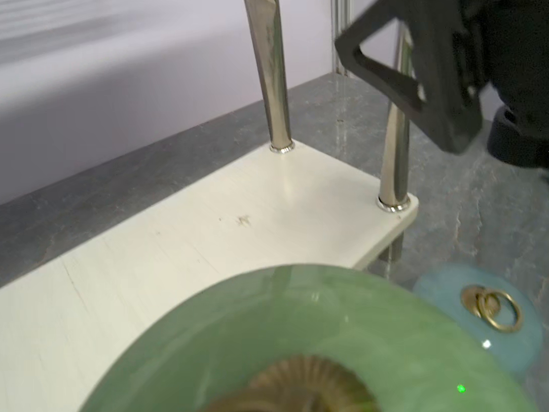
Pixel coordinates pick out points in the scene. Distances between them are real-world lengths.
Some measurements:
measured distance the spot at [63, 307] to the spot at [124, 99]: 41 cm
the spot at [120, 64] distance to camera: 57 cm
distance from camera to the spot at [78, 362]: 23 cm
